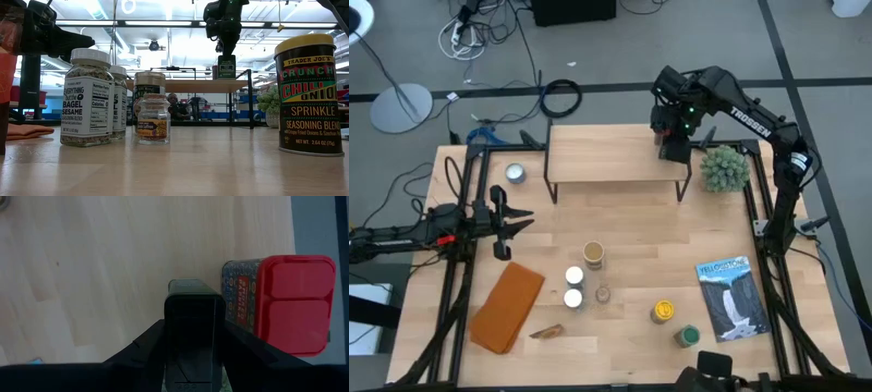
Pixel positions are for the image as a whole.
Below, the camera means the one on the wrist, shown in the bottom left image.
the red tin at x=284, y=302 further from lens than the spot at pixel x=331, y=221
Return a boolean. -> false
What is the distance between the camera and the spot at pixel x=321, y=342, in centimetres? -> 11.7 centimetres
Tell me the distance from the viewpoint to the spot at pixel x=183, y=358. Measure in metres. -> 0.095 metres
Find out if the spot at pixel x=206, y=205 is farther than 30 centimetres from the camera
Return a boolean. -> false
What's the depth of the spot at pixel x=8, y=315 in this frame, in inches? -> 12.6 inches
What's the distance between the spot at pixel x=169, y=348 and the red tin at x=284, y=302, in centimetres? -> 7.7 centimetres
